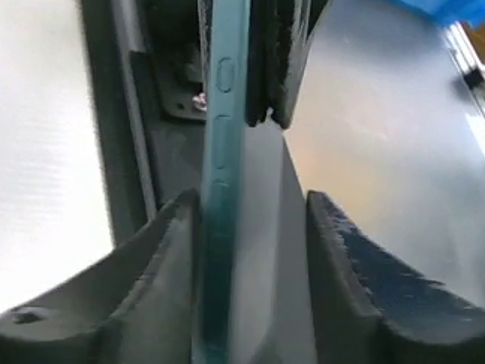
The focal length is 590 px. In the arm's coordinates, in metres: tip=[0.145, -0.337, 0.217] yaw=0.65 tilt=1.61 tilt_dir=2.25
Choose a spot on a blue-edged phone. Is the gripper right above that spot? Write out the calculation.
Blue-edged phone: pixel (226, 90)
Going straight down, the gripper lands at: (251, 204)
Offset right in the picture ≈ -0.023 m
Offset up in the picture ≈ 0.008 m
Picture right, in the arm's axes = (cos(yaw), sin(yaw)) = (cos(0.65), sin(0.65)) = (0.796, 0.605)
Picture up, in the arm's axes = (-sin(yaw), cos(yaw)) = (-0.605, 0.796)
Move = offset right · picture right + offset up · picture up = -0.023 · (0.796, 0.605) + 0.008 · (-0.605, 0.796) = (-0.023, -0.008) m
New position = tip + move = (0.145, -0.337) + (-0.023, -0.008) = (0.122, -0.345) m
Length of the move = √((-0.023)² + (-0.008)²) = 0.024 m
Lined up (within 0.02 m)? 0.024 ≥ 0.02, so no
